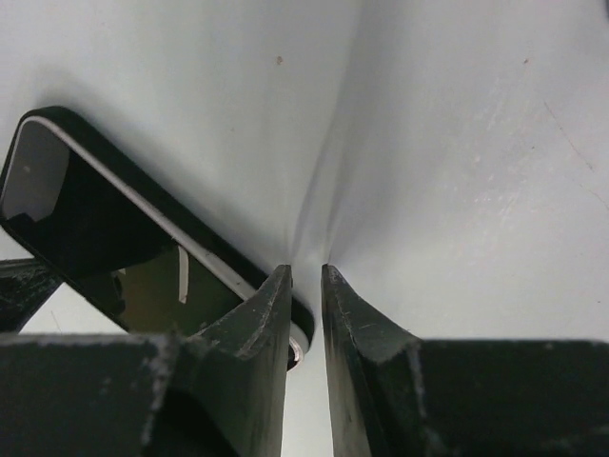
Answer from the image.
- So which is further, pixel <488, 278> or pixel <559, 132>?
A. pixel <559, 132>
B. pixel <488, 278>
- B.
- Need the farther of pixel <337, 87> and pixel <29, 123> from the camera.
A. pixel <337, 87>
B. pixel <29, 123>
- B.
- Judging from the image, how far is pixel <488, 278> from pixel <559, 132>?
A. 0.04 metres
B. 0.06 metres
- B.
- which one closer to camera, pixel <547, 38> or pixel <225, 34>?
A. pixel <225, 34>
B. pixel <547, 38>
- B.
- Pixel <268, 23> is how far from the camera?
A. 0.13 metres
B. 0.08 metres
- A.
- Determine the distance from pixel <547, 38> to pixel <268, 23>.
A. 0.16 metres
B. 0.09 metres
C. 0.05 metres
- B.
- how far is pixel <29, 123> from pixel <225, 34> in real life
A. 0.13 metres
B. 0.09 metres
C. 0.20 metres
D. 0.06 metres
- B.
